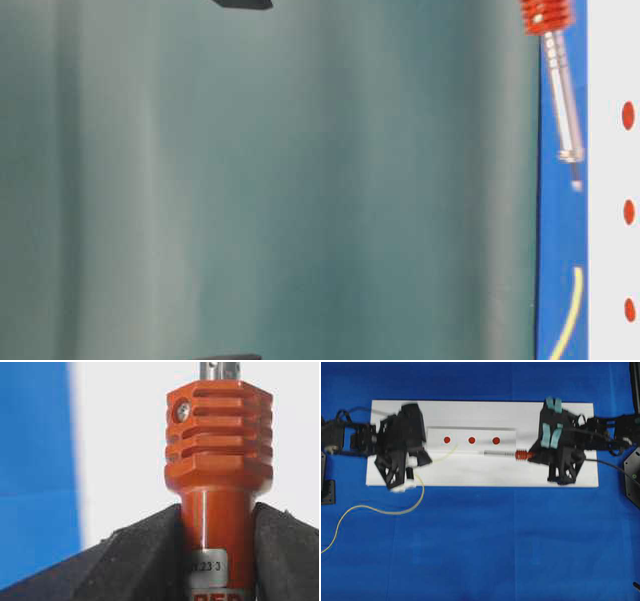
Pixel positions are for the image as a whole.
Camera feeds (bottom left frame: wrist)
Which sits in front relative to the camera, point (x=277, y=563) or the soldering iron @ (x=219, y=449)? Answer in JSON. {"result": "point (x=277, y=563)"}
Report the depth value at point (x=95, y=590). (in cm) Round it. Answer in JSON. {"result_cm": 9}
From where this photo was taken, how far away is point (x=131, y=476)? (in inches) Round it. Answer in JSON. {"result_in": 10}
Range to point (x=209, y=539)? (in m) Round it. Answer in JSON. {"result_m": 0.14}
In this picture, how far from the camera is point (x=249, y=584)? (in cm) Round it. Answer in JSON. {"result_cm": 14}
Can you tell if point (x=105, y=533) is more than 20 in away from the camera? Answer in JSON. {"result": false}
